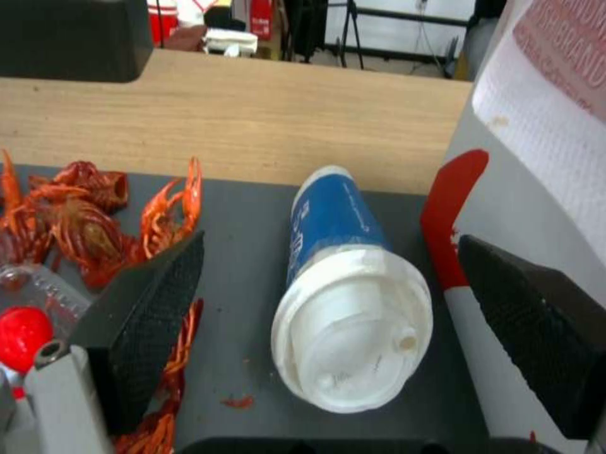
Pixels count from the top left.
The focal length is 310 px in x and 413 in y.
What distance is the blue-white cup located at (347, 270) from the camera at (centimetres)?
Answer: ~14.6 centimeters
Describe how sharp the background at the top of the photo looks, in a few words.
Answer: Somewhat soft and blurry
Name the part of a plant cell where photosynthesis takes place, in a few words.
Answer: The chloroplast
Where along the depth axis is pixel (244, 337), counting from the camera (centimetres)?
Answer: ~22.0 centimeters
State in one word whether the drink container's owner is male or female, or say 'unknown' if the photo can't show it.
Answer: Unknown
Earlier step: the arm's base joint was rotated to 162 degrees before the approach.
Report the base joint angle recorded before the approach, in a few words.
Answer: 162 degrees
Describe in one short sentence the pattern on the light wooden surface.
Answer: It has a fine wood grain running across it.
